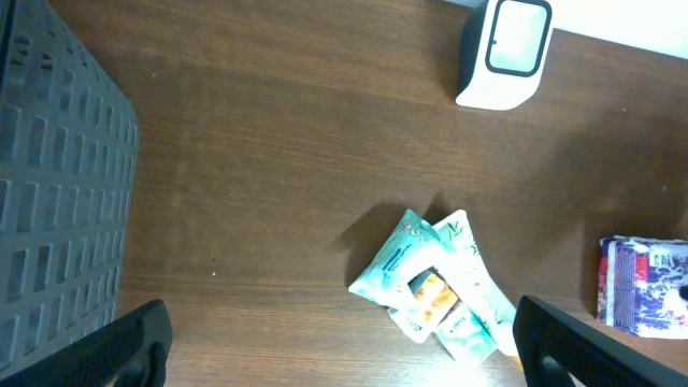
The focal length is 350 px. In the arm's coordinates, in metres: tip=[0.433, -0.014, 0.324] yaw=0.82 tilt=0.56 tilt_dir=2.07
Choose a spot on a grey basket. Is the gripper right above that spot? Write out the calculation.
Grey basket: at (68, 117)
Where the gripper would land: (290, 241)
Offset right in the image ≈ -0.150 m
Offset up in the image ≈ 0.089 m
Image right, in the arm's axes = (cos(yaw), sin(yaw)) = (cos(0.82), sin(0.82)) = (0.682, 0.731)
Image up, in the arm's axes = (-sin(yaw), cos(yaw)) = (-0.731, 0.682)
Move = offset right · image right + offset up · image up = -0.150 · (0.682, 0.731) + 0.089 · (-0.731, 0.682) = (-0.167, -0.049) m
Goal = tip + move = (0.433, -0.014) + (-0.167, -0.049) = (0.266, -0.063) m
Distance to move = √((-0.167)² + (-0.049)²) = 0.174 m
Lined up (within 0.02 m)? 0.174 ≥ 0.02, so no
